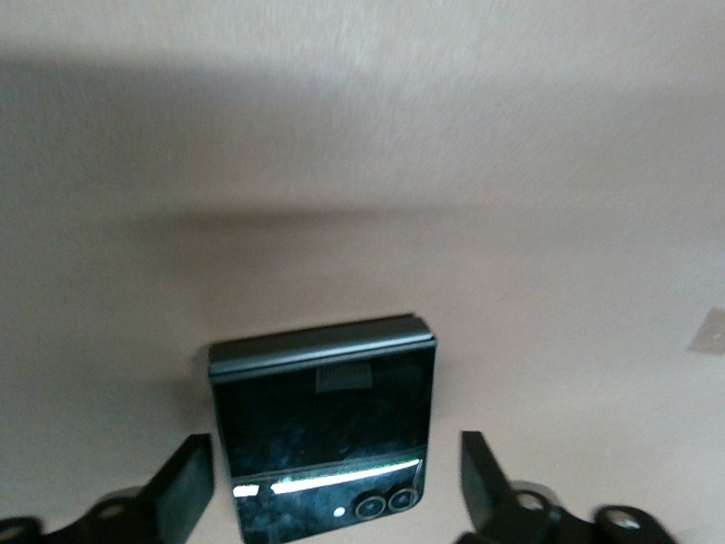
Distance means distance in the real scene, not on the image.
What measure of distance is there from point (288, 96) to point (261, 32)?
0.64 inches

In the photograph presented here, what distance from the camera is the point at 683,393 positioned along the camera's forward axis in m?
0.22

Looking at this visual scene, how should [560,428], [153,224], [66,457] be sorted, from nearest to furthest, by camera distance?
1. [153,224]
2. [66,457]
3. [560,428]

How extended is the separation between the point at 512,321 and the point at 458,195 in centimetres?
5.9

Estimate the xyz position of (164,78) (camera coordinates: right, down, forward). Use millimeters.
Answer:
(-49, -49, 107)

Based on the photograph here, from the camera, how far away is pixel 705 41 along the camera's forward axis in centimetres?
14.5

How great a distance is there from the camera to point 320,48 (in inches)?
4.48

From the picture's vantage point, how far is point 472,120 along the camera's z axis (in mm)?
133

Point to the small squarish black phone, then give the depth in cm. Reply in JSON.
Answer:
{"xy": [324, 426], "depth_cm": 14.6}

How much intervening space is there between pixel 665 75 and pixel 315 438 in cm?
16.9

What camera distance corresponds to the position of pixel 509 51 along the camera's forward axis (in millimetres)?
128

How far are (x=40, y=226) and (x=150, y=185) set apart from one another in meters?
0.03

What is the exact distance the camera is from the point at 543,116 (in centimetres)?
13.9

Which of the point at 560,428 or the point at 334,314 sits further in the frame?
the point at 560,428

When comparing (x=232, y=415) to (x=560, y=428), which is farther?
(x=560, y=428)

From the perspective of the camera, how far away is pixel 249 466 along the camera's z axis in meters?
0.14

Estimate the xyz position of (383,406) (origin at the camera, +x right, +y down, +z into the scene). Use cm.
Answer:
(0.6, 4.4, 15.0)

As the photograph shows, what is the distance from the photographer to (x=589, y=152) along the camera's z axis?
149 mm
